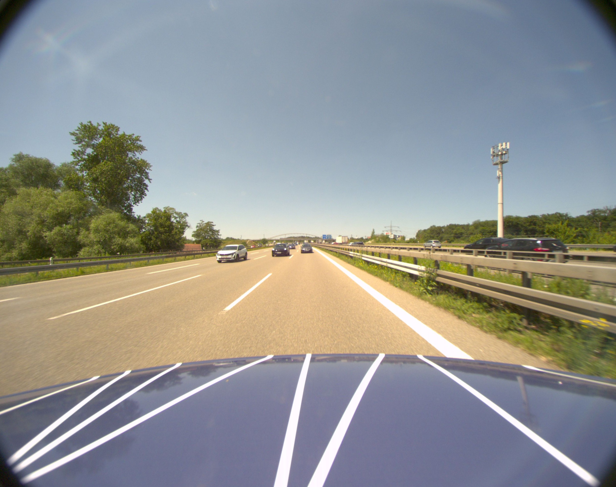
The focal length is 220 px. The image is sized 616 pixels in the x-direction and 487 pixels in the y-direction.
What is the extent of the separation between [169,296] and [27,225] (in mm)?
46697

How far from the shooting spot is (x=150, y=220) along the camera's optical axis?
55.2 m

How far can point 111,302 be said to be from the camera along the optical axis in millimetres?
6842

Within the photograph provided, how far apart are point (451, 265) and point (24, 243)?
179ft

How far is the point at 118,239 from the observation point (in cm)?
3650

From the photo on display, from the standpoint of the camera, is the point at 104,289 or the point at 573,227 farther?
the point at 573,227

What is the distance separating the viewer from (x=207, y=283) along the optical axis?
31.6 ft

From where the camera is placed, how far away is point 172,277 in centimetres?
1187

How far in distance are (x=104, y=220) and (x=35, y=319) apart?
4247 centimetres

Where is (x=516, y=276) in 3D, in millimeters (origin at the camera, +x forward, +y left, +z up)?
(3702, -3545, -527)

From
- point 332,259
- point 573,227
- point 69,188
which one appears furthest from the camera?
point 69,188

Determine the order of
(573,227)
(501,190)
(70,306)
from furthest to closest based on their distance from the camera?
(501,190)
(573,227)
(70,306)

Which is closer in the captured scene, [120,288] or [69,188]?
[120,288]

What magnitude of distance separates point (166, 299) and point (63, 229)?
4320 cm

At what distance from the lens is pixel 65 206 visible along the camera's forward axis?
35.6 meters

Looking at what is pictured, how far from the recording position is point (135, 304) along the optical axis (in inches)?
254

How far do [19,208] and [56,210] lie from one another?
5264mm

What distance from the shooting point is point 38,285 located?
10.6m

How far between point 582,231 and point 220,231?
3270 inches

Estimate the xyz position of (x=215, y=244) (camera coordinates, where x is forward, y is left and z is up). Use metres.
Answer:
(75.29, 32.57, 0.45)

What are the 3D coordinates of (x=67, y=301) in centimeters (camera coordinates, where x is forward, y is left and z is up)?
(708, 791, -182)

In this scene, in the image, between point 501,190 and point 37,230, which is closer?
point 37,230

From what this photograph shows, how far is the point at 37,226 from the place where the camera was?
3284cm
